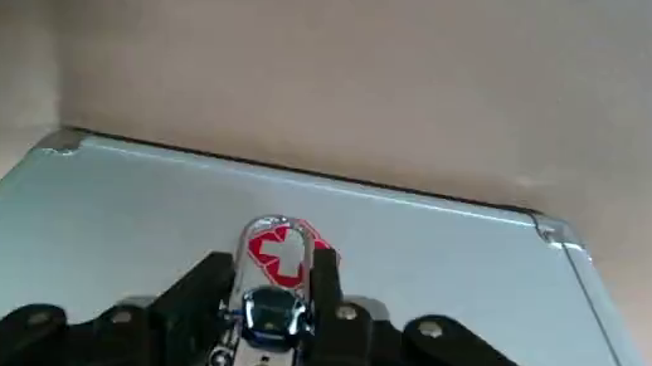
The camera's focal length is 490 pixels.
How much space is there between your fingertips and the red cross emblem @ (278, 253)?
around 16 millimetres
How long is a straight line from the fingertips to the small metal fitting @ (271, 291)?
around 17 millimetres
